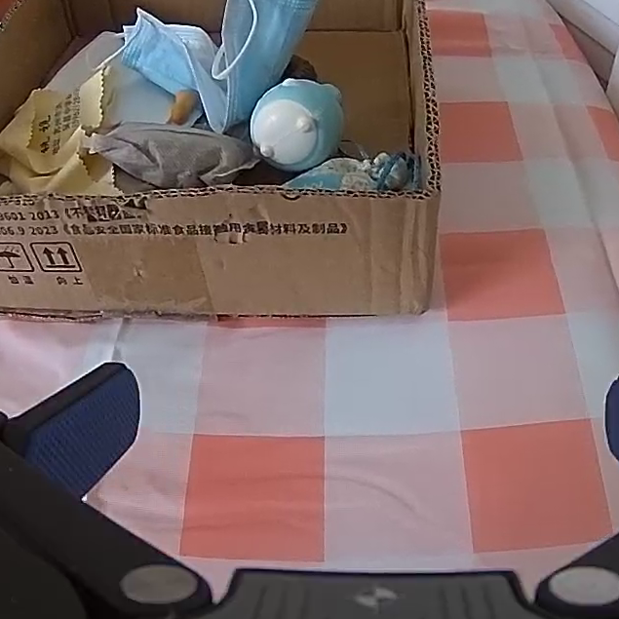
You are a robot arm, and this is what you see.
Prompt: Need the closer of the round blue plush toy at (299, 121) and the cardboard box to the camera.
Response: the cardboard box

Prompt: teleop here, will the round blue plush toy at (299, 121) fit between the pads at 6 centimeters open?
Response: yes

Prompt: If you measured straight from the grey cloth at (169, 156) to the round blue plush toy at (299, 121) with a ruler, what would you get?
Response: 6.5 centimeters

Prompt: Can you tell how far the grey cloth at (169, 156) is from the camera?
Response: 33.3 centimeters

